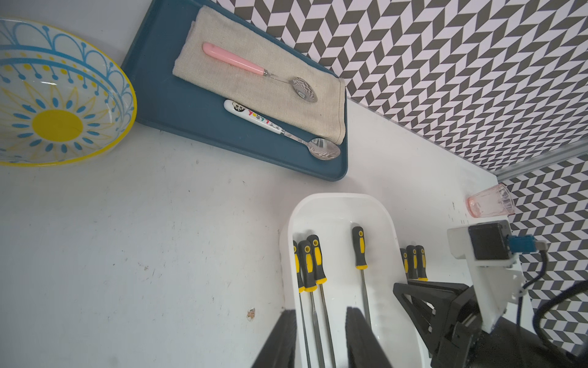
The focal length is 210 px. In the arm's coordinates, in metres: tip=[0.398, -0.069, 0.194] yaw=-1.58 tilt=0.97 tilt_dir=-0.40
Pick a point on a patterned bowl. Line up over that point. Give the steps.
Patterned bowl: at (63, 95)
Where the gripper would land: (230, 295)
Gap right in the picture ≈ -0.199 m
Gap up in the picture ≈ 0.186 m
Picture right, in the arm's axes = (cos(yaw), sin(yaw)) = (cos(-1.58), sin(-1.58)) = (-0.009, -1.000)
Picture up, in the arm's axes = (-sin(yaw), cos(yaw)) = (1.000, -0.009)
Move = gap right * picture right + gap up * picture up = -0.199 * (-0.009, -1.000) + 0.186 * (1.000, -0.009) = (0.188, 0.197) m
Goal = tip + move = (0.398, -0.069) + (0.188, 0.197) = (0.586, 0.128) m
Length of the move = sqrt(0.188^2 + 0.197^2) = 0.272 m
Already lined up (within 0.02 m)? 0.272 >= 0.02, so no
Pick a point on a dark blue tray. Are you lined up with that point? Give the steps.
Dark blue tray: at (165, 105)
Where the gripper would land: (230, 295)
Gap right in the picture ≈ -0.113 m
Gap up in the picture ≈ 0.215 m
Picture right, in the arm's axes = (cos(yaw), sin(yaw)) = (cos(-1.58), sin(-1.58)) = (-0.009, -1.000)
Picture up, in the arm's axes = (-sin(yaw), cos(yaw)) = (1.000, -0.009)
Move = gap right * picture right + gap up * picture up = -0.113 * (-0.009, -1.000) + 0.215 * (1.000, -0.009) = (0.216, 0.111) m
Goal = tip + move = (0.398, -0.069) + (0.216, 0.111) = (0.614, 0.042) m
Length of the move = sqrt(0.216^2 + 0.111^2) = 0.243 m
Lined up (within 0.02 m)? 0.243 >= 0.02, so no
